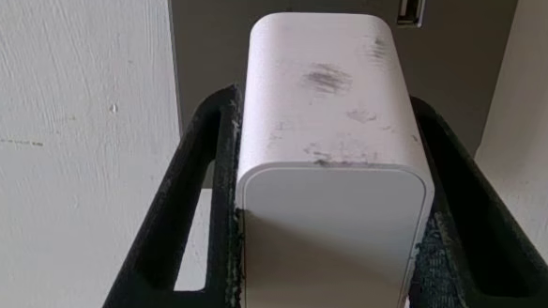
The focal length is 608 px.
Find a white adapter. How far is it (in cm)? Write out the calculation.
Position in the image: (332, 166)
Edge pixels: (235, 191), (433, 198)
Apparent span = sqrt((433 - 235)^2 + (198 - 191)^2) = 198 px
Physical span: about 2.9 cm
Depth = focal length * physical span / apparent span = 608 * 2.9 / 198 = 8.9 cm
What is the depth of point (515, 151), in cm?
18.0
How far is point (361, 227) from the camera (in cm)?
9.4
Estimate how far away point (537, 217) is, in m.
0.19
